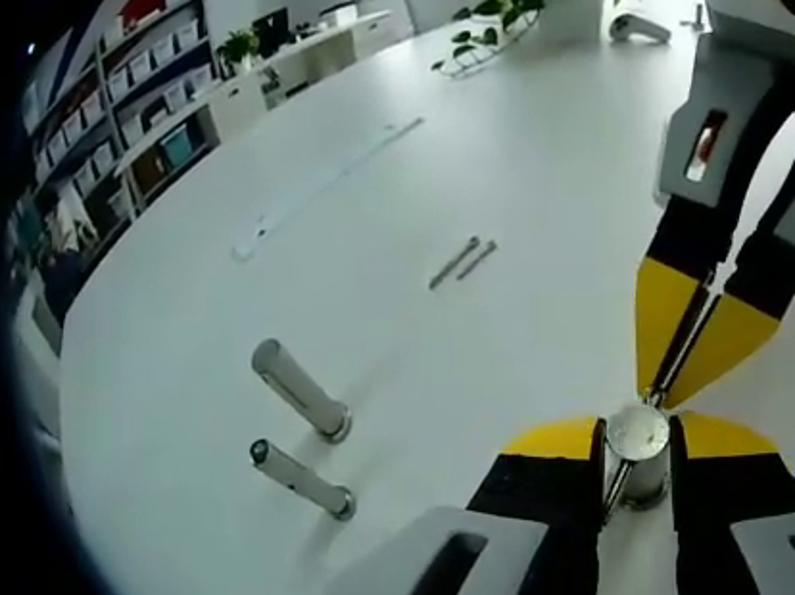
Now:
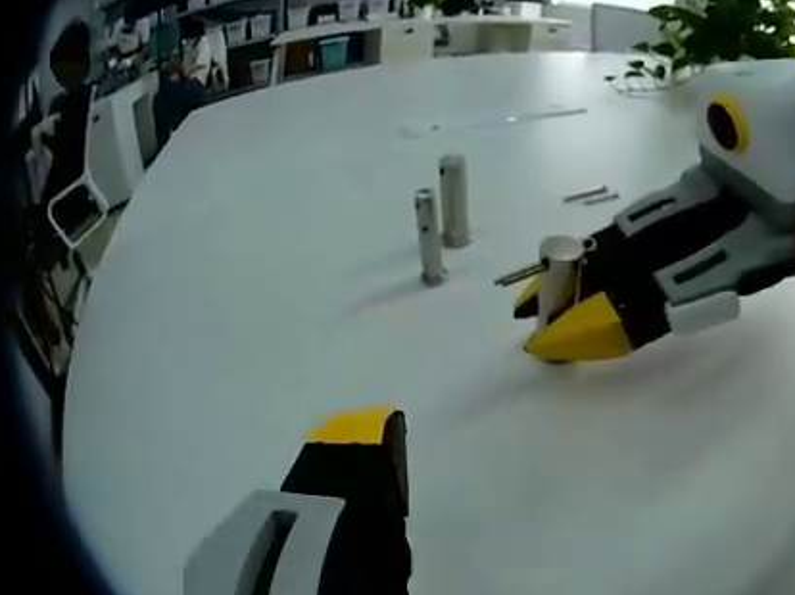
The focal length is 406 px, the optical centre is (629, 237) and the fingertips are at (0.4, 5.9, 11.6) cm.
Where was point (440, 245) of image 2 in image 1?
[317, 459]
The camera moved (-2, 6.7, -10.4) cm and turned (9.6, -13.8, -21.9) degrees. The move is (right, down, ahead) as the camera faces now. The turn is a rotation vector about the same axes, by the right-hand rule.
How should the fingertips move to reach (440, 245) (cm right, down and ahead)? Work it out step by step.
Same point in image 1: (317, 459)
Lens distortion: too large to triangulate
Depth ≈ 23.5 cm
Right of the camera ≈ -11.8 cm
Down from the camera ≈ 0.5 cm
From the fingertips = (right, down, depth) − fingertips = (-11.8, 0.5, 23.5) − (0.4, 5.9, 11.6) = (-12.2, -5.4, 11.9) cm
Would the fingertips close on that exact spot? no
